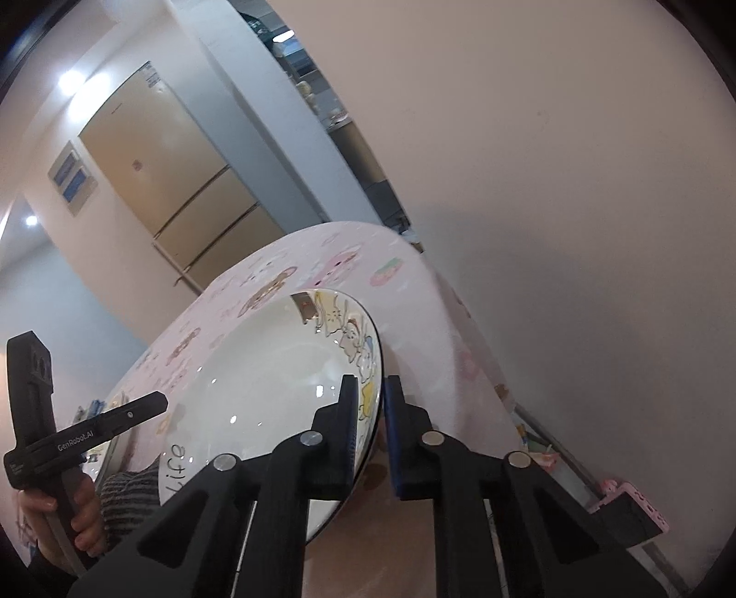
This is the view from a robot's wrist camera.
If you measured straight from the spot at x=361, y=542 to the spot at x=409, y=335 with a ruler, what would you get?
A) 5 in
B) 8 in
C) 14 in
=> A) 5 in
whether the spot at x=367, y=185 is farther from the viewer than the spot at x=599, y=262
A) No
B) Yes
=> B) Yes
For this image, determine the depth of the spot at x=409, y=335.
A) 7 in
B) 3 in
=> A) 7 in
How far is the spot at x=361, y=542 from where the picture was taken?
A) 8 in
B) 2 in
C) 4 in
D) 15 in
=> C) 4 in
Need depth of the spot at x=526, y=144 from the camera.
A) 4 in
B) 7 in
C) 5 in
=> B) 7 in
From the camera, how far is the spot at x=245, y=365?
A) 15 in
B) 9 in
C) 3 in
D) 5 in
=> B) 9 in
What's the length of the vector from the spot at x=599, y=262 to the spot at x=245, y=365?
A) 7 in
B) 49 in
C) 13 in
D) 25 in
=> C) 13 in
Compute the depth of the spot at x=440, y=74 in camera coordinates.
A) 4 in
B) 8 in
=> B) 8 in
